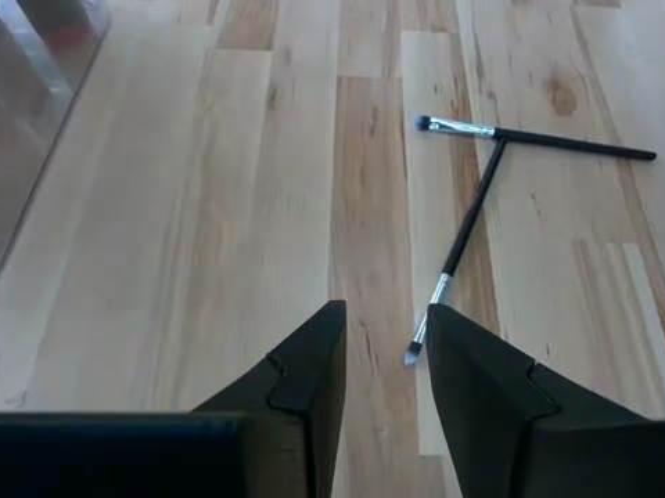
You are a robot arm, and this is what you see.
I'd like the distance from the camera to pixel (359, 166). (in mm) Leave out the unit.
266
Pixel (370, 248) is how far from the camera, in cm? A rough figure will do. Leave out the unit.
24
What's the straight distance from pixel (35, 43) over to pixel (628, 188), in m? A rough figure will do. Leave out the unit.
0.39
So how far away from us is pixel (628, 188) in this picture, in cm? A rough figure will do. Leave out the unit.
26
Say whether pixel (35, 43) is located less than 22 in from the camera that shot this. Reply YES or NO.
YES
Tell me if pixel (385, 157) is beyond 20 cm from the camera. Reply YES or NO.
YES
